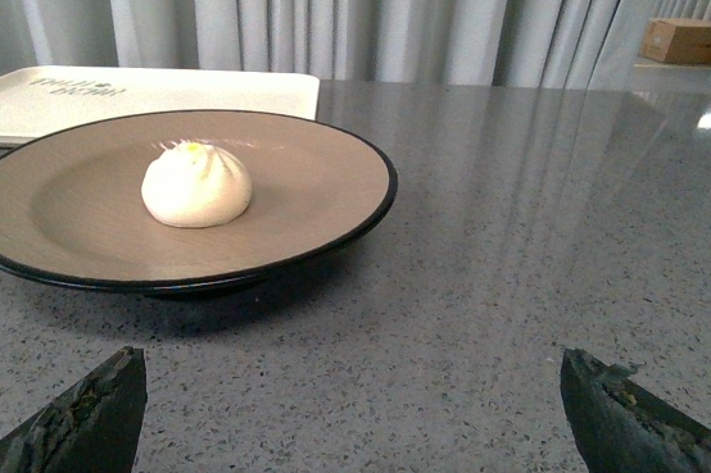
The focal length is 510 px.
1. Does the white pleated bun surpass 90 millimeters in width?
No.
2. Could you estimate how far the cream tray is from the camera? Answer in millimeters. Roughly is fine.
Approximately 552 millimeters.
